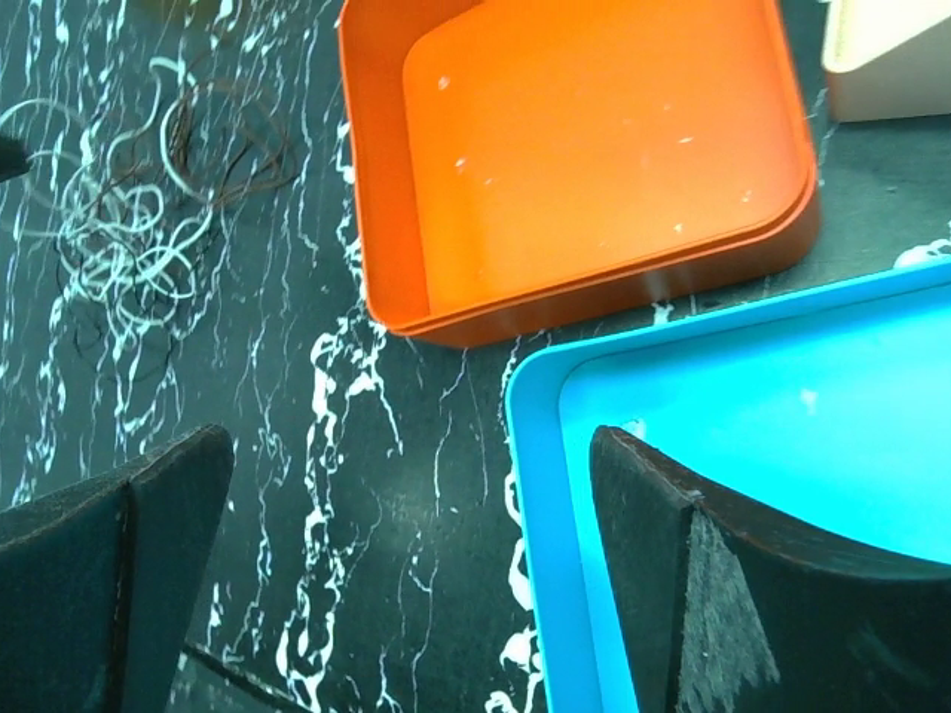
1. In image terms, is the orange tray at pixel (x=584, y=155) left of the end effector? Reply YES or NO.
NO
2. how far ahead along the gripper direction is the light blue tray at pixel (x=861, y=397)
Moving straight along its axis, the tool tip reaches the level of the light blue tray at pixel (x=861, y=397) after 5.8 cm.
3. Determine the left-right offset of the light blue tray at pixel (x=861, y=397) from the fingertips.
The lateral shift required before the jaws line up with the light blue tray at pixel (x=861, y=397) is 16.5 cm to the right.
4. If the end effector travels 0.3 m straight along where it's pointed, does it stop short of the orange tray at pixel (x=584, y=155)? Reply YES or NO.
NO
